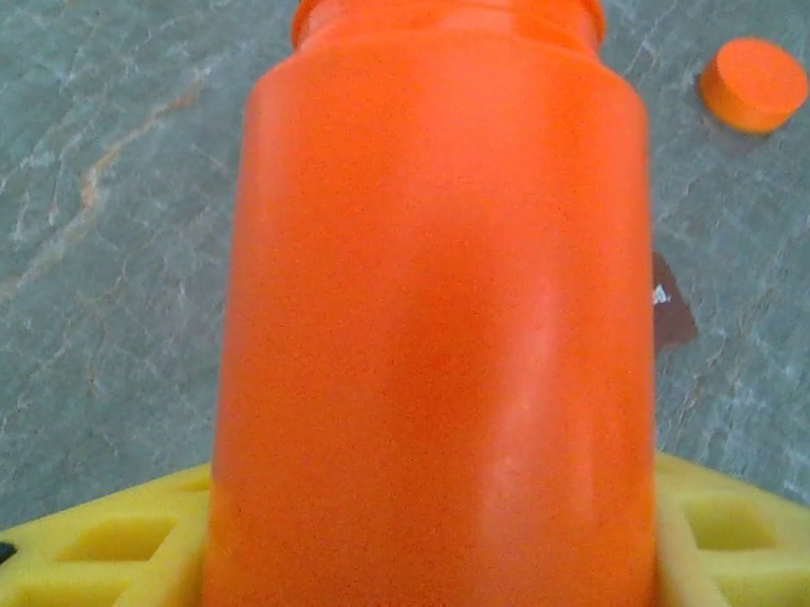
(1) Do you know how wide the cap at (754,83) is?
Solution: I'd estimate 4.9 cm.
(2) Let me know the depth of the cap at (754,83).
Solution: It's 29.2 cm away.
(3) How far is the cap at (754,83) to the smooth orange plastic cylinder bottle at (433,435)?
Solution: The distance is about 31.4 cm.
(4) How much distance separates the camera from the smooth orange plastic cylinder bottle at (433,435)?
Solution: 5.3 cm, roughly.
